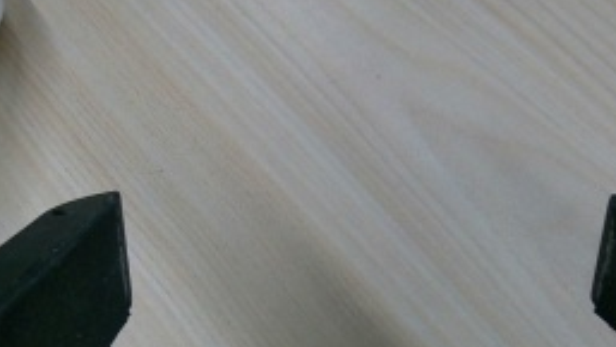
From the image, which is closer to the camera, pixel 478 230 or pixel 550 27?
pixel 478 230

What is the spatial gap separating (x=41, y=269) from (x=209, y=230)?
101 mm

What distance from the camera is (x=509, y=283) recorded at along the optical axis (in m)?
0.164

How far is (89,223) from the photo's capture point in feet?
0.262

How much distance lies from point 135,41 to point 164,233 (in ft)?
0.234

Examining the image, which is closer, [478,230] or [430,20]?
[478,230]

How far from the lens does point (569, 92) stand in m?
0.183

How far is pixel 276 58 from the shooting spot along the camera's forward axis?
18.7 cm

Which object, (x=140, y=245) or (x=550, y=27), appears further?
(x=550, y=27)

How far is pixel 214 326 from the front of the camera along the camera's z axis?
160 mm

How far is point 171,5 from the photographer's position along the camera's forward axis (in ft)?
0.632

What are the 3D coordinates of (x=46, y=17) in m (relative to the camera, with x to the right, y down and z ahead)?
(-0.095, -0.057, 0.191)

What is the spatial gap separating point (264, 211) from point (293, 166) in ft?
0.060

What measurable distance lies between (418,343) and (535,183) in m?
0.067

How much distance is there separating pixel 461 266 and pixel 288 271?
5.5cm

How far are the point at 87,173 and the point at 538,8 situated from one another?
172 millimetres

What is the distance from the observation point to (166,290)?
0.533 feet

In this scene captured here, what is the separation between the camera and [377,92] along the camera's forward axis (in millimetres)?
183

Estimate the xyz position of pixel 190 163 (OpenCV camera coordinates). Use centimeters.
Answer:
(-3.9, -0.3, 17.5)

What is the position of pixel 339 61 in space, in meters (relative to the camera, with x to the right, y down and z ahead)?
(0.011, -0.040, 0.186)

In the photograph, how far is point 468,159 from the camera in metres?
0.176
